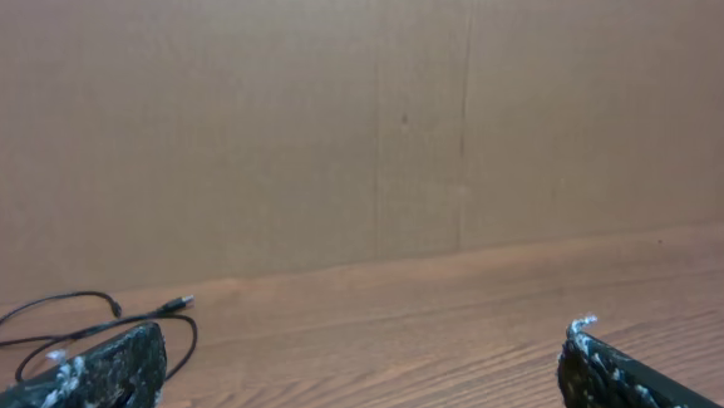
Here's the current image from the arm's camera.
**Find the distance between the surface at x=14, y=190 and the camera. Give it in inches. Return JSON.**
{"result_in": 21.8}

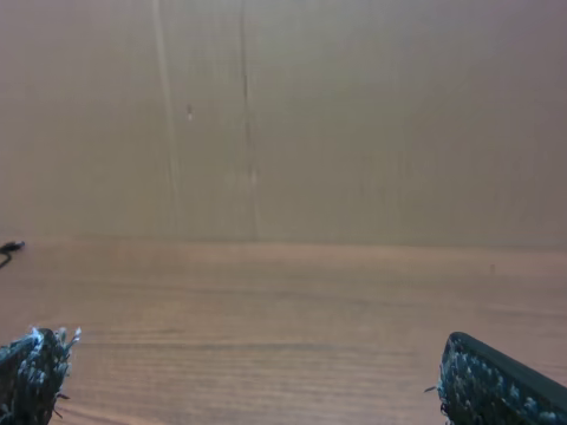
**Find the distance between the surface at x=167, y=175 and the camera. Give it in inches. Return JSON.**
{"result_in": 26.3}

